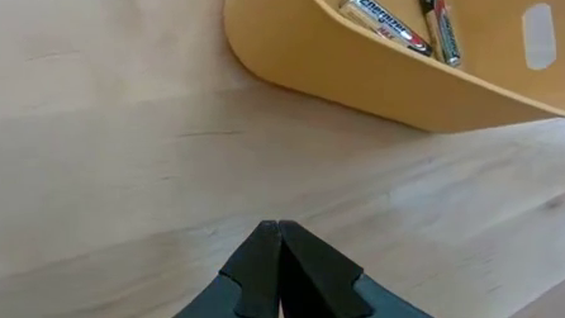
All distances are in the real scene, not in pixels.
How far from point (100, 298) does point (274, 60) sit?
0.316ft

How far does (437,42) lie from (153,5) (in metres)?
0.142

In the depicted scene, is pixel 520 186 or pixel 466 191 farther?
pixel 520 186

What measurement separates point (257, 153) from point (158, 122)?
1.55 inches

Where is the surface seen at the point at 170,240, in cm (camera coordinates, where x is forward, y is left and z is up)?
(13.4, 3.8, -2.7)

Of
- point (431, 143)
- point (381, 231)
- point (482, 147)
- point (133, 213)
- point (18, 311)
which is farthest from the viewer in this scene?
point (482, 147)

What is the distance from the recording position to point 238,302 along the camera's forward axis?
62 millimetres

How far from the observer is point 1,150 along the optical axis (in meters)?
0.114

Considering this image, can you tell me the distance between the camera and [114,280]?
12.2 centimetres

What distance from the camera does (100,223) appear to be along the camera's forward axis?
124 millimetres

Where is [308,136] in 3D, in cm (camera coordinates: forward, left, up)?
(17.3, -1.0, 0.9)

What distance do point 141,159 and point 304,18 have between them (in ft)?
0.226

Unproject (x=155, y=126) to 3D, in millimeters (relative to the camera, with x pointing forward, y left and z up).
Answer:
(140, 44, 11)

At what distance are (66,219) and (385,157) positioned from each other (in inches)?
5.33

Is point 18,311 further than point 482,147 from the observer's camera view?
No

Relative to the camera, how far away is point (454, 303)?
19.4cm

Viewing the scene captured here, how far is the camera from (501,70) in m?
0.209

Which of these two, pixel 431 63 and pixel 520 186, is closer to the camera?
pixel 431 63

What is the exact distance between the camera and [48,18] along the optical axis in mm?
129

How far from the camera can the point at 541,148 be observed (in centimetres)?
25.9

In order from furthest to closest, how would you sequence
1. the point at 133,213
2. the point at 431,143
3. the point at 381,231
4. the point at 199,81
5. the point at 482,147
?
the point at 482,147 > the point at 431,143 > the point at 381,231 > the point at 199,81 > the point at 133,213

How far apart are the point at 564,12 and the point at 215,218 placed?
0.582 ft

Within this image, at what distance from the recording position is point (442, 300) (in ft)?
0.626
